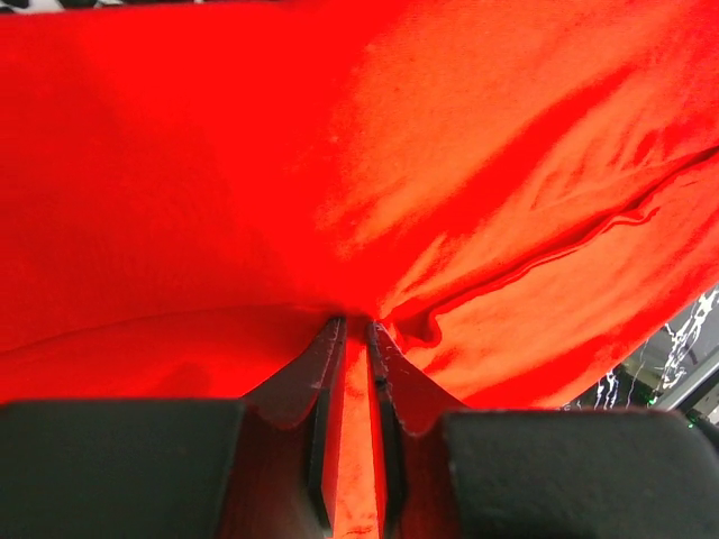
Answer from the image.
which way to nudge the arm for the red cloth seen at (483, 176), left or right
right
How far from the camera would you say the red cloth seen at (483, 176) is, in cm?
16.2
